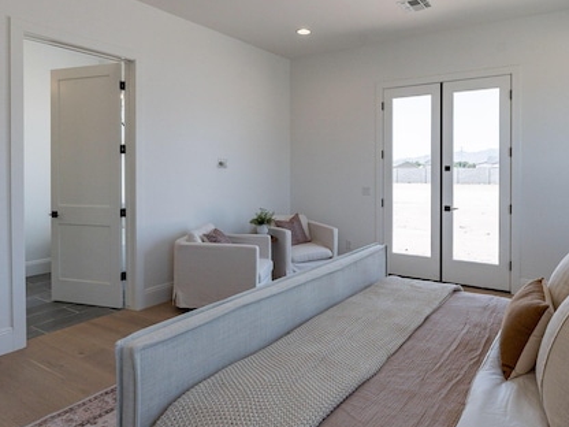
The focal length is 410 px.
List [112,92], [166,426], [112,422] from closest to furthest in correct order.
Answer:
[166,426]
[112,422]
[112,92]

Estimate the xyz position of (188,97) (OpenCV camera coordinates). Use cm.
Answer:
(-98, -120, 428)

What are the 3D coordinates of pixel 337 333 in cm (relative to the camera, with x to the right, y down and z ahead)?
(23, 50, 171)

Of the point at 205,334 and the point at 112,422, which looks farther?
the point at 112,422

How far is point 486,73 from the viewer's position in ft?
13.0

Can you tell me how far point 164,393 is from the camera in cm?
132

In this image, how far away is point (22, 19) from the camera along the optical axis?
122 inches

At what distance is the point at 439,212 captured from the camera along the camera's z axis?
4371mm

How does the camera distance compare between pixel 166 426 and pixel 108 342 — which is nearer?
pixel 166 426

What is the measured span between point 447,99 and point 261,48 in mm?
2357

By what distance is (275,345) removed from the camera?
1622mm

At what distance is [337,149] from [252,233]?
1533mm

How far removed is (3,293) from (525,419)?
3.38m

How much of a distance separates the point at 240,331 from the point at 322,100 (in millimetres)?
4156

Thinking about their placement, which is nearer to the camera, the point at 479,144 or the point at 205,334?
the point at 205,334

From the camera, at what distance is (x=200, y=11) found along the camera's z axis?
394 cm

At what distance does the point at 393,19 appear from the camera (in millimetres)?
3924

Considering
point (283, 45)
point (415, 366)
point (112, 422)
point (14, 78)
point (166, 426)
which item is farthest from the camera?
point (283, 45)

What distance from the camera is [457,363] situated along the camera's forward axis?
58.1 inches

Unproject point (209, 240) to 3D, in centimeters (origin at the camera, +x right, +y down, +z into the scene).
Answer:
(-69, 25, 399)

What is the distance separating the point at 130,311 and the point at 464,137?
3.75 m

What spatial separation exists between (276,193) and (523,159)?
2970mm

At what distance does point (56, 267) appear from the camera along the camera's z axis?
434 cm
